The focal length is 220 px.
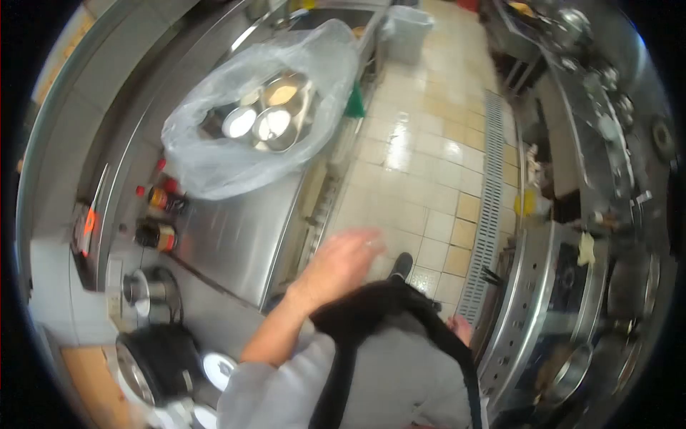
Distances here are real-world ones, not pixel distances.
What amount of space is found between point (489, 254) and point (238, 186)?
64.96 inches

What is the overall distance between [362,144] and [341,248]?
1381 millimetres

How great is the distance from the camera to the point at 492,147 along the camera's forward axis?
152.4 centimetres

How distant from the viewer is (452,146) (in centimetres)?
154.4

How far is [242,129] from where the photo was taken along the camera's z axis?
1.963 feet

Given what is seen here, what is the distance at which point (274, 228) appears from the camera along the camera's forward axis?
743 mm

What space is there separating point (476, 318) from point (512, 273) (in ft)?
2.021

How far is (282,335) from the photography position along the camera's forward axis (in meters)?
0.301

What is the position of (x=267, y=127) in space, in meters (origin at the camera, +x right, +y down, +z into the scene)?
(-0.236, -0.234, 0.573)

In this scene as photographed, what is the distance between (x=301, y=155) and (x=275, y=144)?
0.294 ft

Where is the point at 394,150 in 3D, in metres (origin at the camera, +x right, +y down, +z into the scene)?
(0.335, -0.432, 1.581)

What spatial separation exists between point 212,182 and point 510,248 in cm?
188.3

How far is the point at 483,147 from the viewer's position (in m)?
1.517

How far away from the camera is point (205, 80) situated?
0.419m

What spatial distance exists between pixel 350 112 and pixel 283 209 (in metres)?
0.763

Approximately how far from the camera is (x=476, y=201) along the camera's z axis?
1.481 metres

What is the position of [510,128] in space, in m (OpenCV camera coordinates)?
(1.457, -0.730, 1.497)

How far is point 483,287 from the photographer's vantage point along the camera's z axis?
1.315 meters
